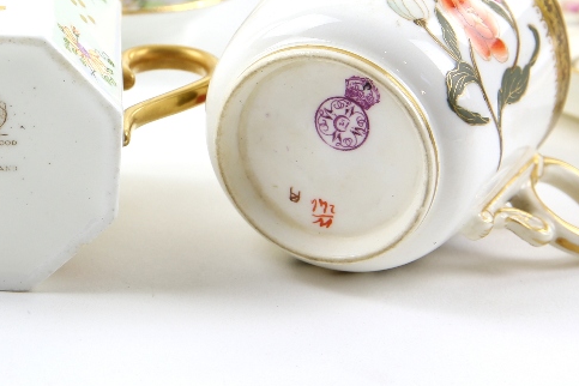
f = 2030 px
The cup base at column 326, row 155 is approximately 4.5 cm in width.
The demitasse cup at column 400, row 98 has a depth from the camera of 38.4 cm.
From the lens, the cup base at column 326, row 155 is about 40.2 cm away.
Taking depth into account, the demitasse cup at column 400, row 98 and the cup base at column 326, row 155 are 2.4 cm apart.
